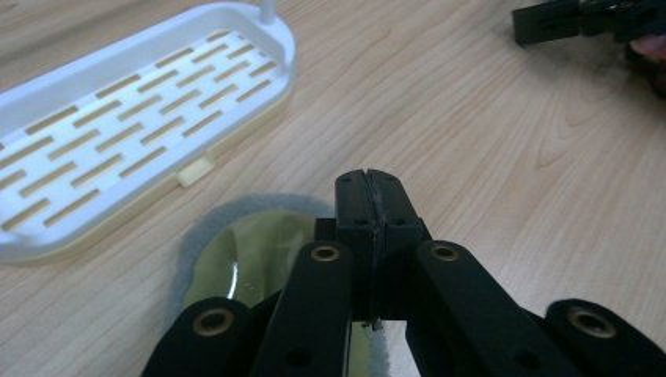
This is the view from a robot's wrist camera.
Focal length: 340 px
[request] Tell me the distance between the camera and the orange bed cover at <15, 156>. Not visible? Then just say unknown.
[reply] unknown
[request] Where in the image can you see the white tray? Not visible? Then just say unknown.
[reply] <142, 118>
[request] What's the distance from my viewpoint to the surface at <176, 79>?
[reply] 17.4 cm
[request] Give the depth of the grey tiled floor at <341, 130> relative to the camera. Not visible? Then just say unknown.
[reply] unknown
